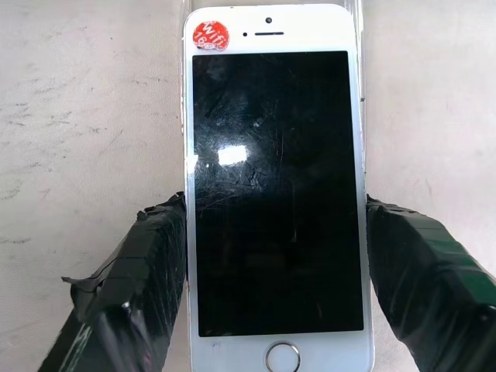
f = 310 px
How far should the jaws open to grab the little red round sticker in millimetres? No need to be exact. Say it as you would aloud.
Eleven millimetres.
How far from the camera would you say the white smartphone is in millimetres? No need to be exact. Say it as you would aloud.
Ninety-two millimetres.
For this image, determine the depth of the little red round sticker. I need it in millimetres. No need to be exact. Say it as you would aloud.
Ninety-five millimetres.
